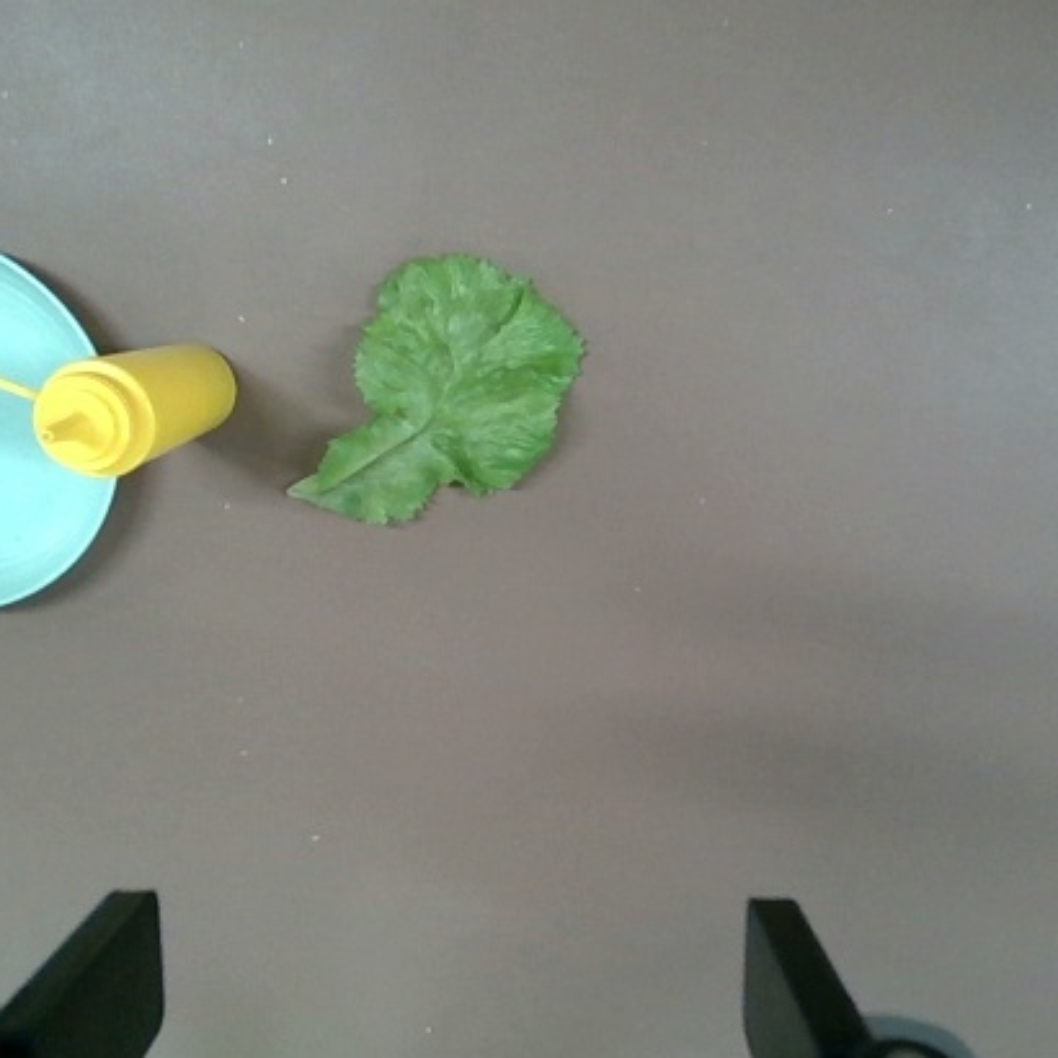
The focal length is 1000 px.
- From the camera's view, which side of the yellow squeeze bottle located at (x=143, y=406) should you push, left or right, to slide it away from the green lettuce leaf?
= right
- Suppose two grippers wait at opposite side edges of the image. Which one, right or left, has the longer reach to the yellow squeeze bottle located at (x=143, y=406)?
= right
